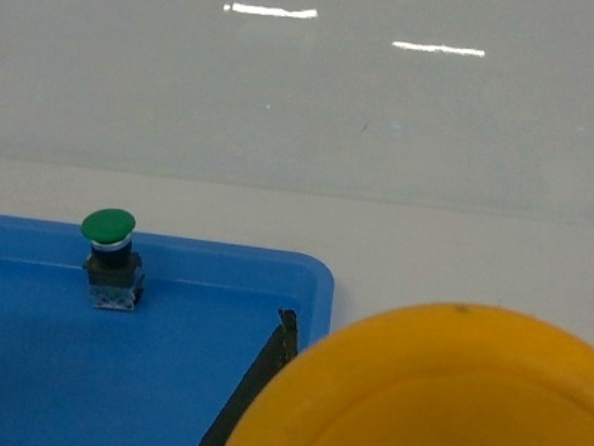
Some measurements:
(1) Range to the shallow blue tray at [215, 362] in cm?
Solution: Roughly 43.8 cm
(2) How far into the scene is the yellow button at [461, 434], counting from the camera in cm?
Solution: Roughly 6.7 cm
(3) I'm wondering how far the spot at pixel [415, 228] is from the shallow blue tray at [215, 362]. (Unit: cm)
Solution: Roughly 25.7 cm
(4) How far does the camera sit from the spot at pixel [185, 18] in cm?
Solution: Roughly 62.5 cm
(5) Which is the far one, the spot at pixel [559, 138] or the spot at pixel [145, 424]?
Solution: The spot at pixel [559, 138]
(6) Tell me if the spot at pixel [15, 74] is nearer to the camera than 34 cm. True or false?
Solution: False
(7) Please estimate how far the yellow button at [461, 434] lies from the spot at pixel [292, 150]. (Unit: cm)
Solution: Roughly 59.5 cm
